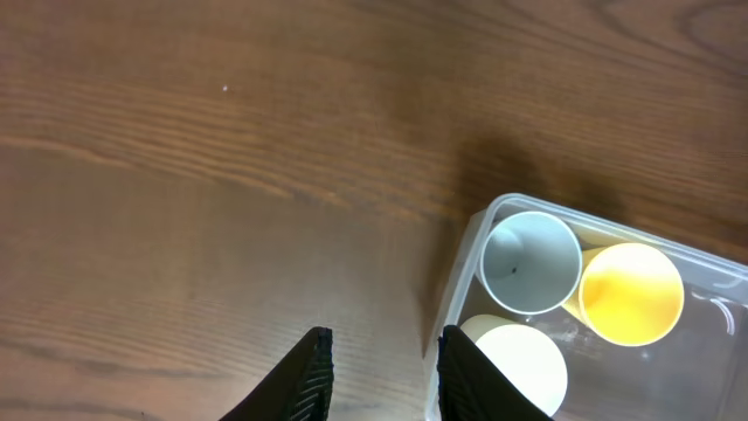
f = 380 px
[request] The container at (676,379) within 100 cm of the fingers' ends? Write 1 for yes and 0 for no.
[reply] 1
